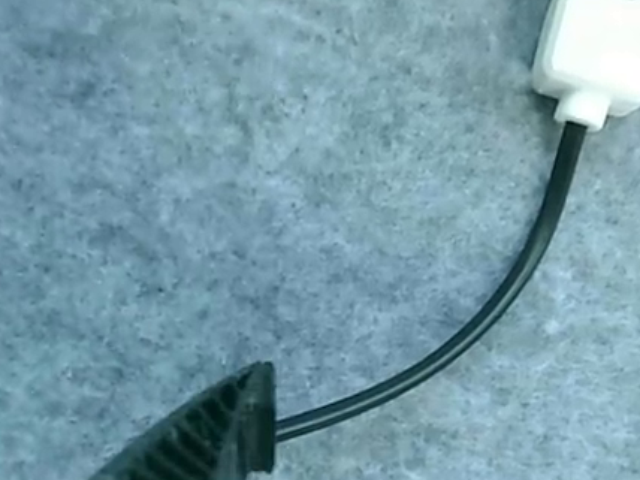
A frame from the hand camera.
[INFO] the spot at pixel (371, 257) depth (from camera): 161 millimeters
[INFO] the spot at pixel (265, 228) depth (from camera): 161 millimeters
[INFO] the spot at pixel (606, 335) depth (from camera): 162 millimeters
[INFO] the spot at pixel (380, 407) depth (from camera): 155 millimeters
